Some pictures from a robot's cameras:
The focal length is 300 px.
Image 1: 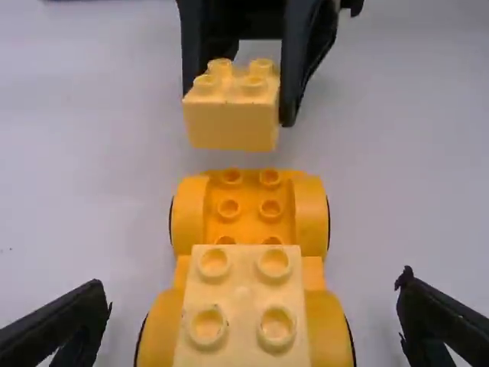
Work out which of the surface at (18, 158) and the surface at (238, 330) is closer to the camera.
surface at (238, 330)
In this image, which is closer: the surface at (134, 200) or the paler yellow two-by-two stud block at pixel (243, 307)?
paler yellow two-by-two stud block at pixel (243, 307)
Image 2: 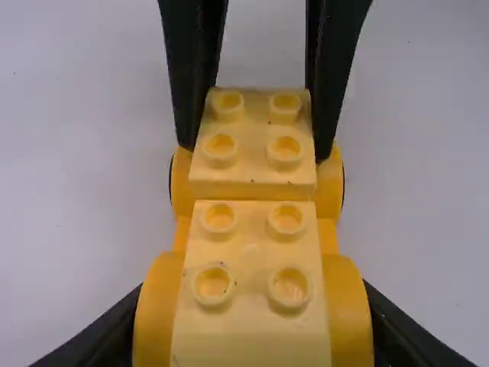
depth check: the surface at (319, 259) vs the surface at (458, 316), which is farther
surface at (458, 316)
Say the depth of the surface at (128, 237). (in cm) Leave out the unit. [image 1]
13.5
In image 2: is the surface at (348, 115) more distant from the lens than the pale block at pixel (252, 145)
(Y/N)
Y.
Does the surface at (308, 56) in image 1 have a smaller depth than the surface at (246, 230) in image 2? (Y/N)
N.
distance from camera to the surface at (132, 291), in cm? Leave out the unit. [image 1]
11.9
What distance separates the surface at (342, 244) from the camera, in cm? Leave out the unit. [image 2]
11.3
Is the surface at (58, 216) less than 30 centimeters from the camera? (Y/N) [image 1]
Y.
